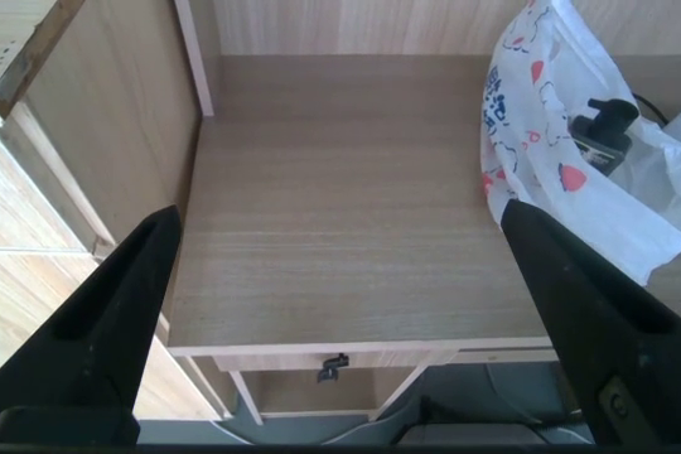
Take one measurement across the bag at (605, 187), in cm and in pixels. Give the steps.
True size: about 28.1 cm
Edges: (489, 65), (672, 258)
Size in pixels = sqrt((672 - 489)^2 + (258 - 65)^2) = 266 px
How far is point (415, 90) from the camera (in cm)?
60.3
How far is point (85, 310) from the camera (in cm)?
8.8
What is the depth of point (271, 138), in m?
0.541
